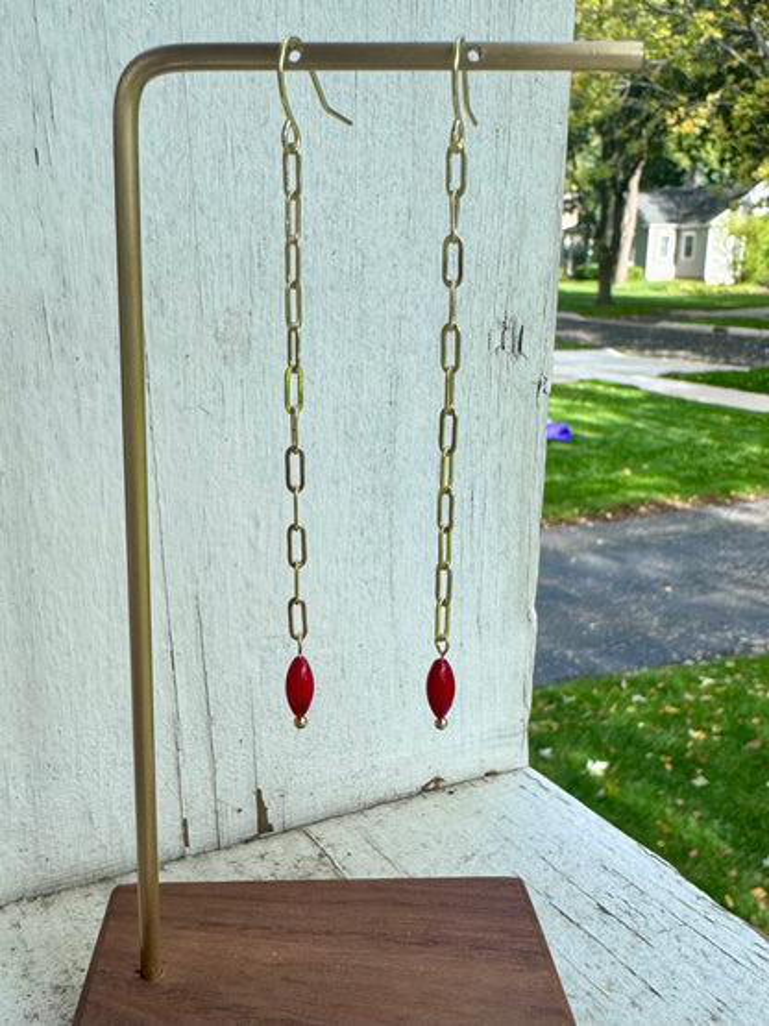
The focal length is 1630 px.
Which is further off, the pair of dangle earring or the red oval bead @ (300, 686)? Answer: the pair of dangle earring
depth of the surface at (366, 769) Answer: roughly 0.29 m
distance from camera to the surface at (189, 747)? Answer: roughly 0.27 m
